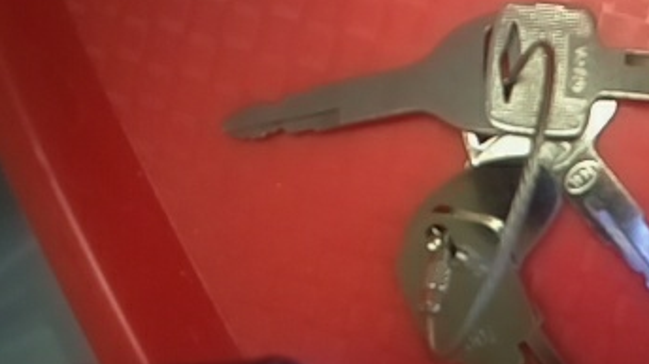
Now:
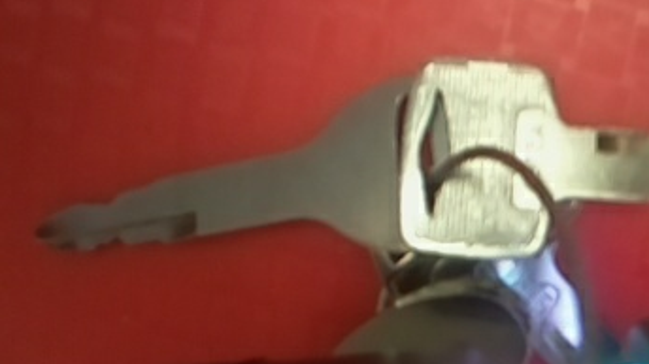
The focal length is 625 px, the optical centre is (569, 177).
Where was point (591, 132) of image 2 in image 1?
[621, 52]
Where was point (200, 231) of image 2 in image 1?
[342, 121]
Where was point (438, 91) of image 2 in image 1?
[514, 22]
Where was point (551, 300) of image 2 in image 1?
[588, 176]
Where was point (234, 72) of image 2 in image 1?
[372, 10]
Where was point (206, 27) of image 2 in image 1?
out of view
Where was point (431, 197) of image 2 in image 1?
[505, 103]
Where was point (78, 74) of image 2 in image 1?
[259, 9]
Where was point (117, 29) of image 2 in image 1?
out of view
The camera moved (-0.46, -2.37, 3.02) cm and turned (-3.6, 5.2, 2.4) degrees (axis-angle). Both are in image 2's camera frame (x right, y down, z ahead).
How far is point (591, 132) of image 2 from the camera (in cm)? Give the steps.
Match in image 1: (621, 52)
Lens distortion: small
With the camera's turn undone = (621, 52) rotated by (3.6, -5.2, -2.4) degrees = (558, 10)
Disparity in y = 10 - 132 = -122 px
Pixels from centre = 10 - 177 = -167 px
Depth = (focal length · move down - pixels from centre · move ahead) / disparity = (625 · (-2.37) - (-167) · 3.02) / (-122) = (-1481.25 - (-504.34)) / (-122) = -976.91 / (-122) = 8.0 cm
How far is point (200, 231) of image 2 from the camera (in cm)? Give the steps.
Match in image 1: (342, 121)
Lens distortion: too large to triangulate
Depth by eye ≈ 8.7 cm
